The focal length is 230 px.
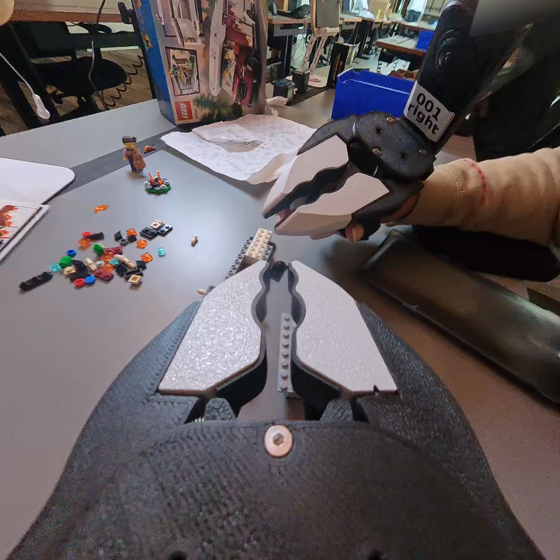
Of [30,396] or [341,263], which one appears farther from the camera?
[341,263]

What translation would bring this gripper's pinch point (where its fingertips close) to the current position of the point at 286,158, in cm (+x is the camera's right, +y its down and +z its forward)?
(1.1, -19.6, 25.2)

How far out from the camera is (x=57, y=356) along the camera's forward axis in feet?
0.575

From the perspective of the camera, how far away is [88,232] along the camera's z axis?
254 mm

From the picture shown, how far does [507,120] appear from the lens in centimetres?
76.8

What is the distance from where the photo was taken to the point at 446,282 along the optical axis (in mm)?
259

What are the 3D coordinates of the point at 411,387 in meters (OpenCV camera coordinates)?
(0.036, 0.030, 0.065)

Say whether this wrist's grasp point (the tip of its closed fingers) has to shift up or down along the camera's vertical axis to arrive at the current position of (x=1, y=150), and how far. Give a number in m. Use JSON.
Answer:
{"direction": "up", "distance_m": 0.176}

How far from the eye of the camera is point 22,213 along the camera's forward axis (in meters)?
0.256

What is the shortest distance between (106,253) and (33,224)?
0.311 ft

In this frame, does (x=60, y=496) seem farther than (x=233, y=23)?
No

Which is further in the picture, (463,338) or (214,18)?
(214,18)

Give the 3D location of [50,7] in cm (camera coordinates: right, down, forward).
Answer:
(-109.4, -129.8, 111.9)

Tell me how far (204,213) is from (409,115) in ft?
0.782

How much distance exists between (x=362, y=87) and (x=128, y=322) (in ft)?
2.505

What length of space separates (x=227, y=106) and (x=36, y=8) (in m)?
1.409

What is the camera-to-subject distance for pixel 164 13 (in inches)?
14.13

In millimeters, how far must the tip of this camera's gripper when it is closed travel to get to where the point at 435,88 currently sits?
166

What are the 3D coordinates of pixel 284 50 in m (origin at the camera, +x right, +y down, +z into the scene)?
(0.063, -3.004, 3.073)

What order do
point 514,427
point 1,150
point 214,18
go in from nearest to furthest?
point 514,427 < point 1,150 < point 214,18

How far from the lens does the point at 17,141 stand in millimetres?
357

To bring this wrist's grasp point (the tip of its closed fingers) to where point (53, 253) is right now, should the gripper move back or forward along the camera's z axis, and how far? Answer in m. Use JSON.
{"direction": "forward", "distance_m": 0.090}

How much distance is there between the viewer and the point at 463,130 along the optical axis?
0.743m

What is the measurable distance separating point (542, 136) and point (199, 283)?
1.190 meters

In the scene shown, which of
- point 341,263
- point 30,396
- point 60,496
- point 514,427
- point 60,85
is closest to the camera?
point 60,496

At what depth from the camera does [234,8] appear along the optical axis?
0.406 meters

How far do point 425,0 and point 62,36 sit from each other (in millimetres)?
5909
